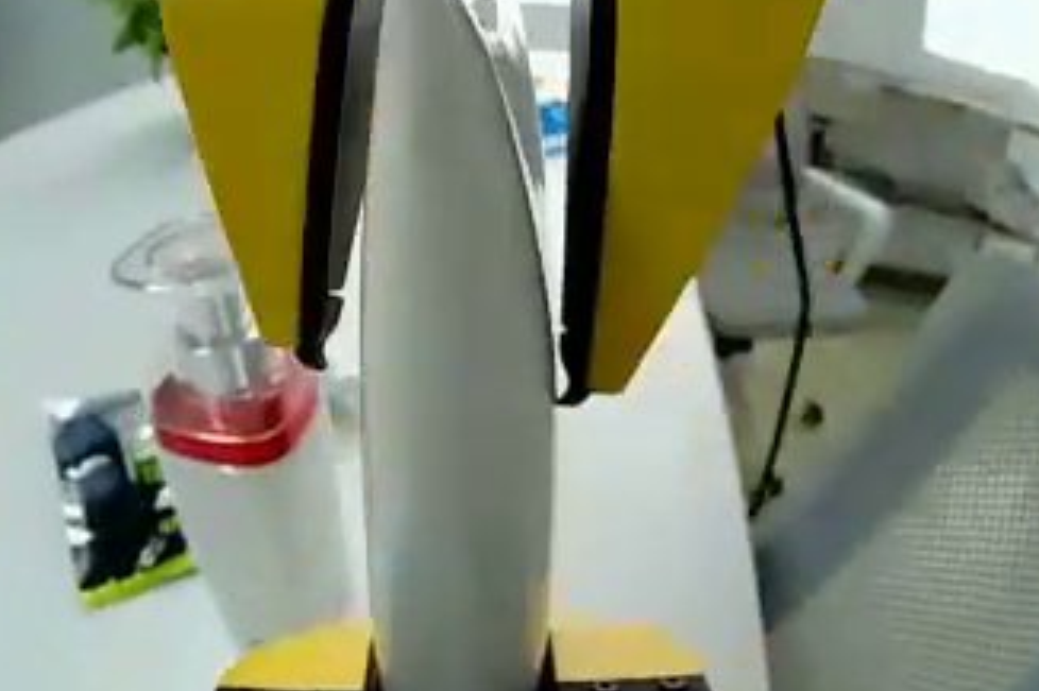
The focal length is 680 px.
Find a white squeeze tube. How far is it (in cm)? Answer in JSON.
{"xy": [454, 345], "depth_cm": 6.1}
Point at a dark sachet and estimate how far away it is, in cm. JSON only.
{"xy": [109, 488], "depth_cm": 29.7}
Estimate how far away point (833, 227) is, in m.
1.38
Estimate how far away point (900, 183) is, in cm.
185.2
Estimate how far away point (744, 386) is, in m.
1.48
